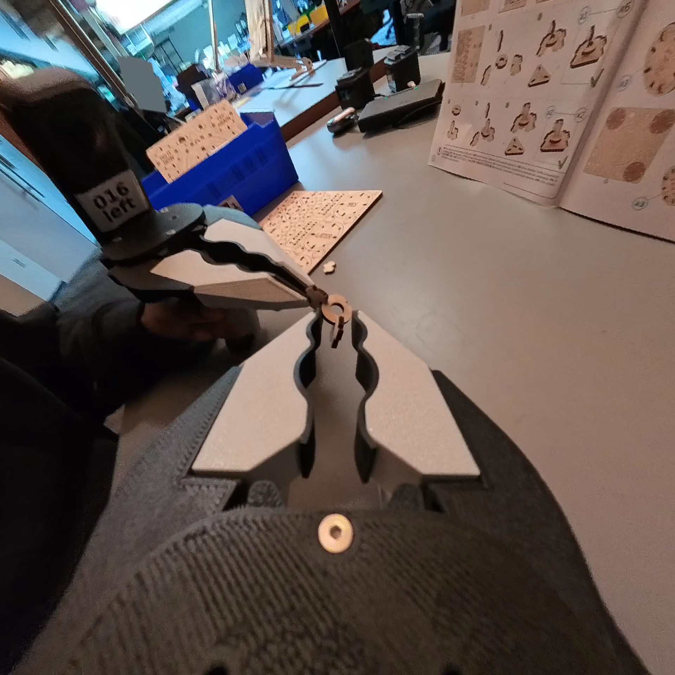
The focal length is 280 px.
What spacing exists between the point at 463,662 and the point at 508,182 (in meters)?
0.33

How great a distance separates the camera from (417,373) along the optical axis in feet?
0.30

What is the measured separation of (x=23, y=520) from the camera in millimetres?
202

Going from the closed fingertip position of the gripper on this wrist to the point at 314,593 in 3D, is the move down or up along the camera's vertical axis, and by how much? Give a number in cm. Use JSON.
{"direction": "down", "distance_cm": 5.3}

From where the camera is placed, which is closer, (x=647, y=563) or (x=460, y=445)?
(x=460, y=445)

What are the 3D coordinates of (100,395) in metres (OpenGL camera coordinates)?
(-0.248, -0.061, -0.296)

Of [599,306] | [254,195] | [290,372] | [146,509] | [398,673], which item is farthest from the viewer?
[254,195]

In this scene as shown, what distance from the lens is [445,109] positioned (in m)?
0.31

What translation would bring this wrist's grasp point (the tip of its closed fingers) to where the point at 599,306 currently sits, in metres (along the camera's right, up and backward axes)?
(0.159, 0.004, -0.019)

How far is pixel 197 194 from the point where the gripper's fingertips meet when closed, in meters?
0.40

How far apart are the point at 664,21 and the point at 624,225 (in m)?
0.10

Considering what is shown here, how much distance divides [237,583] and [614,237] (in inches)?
10.90

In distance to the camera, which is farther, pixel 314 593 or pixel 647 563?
pixel 647 563

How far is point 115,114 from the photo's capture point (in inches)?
66.83

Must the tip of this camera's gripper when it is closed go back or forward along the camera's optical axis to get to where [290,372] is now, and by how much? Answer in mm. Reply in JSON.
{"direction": "back", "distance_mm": 61}

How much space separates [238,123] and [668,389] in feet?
2.29

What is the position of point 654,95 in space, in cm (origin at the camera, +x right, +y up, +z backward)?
(18.4, 14.1, -16.4)

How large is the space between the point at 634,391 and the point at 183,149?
2.332ft

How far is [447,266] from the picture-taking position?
0.789 ft

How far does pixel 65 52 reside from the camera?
4.46m

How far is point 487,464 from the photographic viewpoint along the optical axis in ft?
0.21

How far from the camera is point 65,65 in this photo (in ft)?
14.62

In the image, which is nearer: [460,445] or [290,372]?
[460,445]

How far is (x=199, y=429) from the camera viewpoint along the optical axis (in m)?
0.07

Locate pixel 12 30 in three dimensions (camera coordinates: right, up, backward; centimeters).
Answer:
(-459.0, 433.2, -399.5)

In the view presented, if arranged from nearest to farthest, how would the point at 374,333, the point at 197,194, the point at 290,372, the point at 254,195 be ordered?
the point at 290,372, the point at 374,333, the point at 197,194, the point at 254,195

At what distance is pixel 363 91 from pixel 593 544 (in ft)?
2.48
